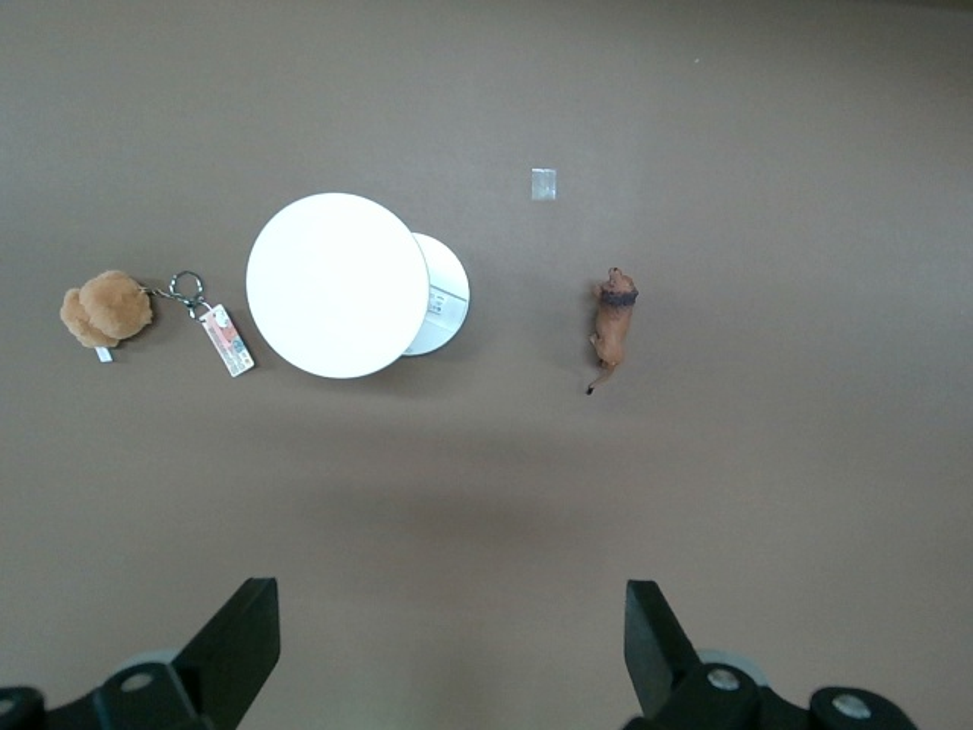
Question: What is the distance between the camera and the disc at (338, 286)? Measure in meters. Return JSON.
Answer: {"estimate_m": 0.371}

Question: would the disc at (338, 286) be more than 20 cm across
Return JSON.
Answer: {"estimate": false}

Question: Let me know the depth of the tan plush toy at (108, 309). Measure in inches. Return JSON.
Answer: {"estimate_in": 21.4}

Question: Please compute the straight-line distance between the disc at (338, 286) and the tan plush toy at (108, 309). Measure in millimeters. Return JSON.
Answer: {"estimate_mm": 313}

